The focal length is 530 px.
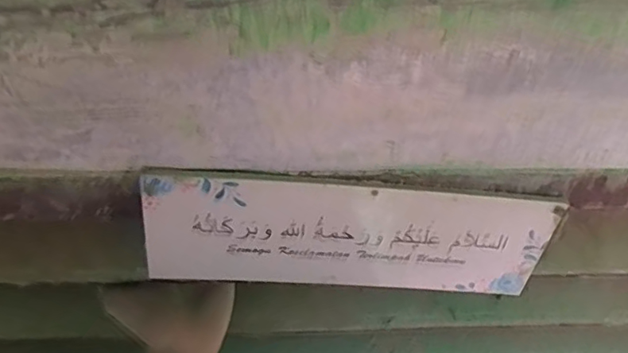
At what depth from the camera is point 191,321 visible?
437 millimetres

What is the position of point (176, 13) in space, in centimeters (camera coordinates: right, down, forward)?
(-7.5, -8.9, 29.2)

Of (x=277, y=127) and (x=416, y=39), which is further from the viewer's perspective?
(x=277, y=127)

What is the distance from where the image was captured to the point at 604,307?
0.489m

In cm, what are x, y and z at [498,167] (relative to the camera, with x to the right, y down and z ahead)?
(12.9, -0.6, 37.2)

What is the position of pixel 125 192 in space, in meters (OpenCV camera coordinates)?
(-0.130, 0.011, 0.369)

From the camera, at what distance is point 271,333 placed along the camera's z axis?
0.486m

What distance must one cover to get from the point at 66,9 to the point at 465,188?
0.277 metres

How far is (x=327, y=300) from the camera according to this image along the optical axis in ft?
1.602

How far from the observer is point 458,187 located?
38.1cm

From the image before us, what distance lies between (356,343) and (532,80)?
1.015ft

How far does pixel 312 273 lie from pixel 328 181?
0.088 m

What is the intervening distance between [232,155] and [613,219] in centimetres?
34.1

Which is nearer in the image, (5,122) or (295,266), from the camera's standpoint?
(5,122)

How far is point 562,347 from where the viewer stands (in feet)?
1.697

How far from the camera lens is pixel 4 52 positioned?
0.964 ft

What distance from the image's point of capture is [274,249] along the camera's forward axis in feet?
1.306

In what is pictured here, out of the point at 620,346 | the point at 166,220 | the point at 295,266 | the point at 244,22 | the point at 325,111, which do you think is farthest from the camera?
the point at 620,346

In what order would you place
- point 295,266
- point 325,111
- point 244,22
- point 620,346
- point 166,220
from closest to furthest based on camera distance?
point 244,22
point 325,111
point 166,220
point 295,266
point 620,346

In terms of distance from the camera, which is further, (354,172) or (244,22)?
(354,172)

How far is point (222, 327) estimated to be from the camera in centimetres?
45.5

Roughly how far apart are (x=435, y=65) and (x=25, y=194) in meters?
0.281

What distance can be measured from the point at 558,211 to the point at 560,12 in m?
0.148
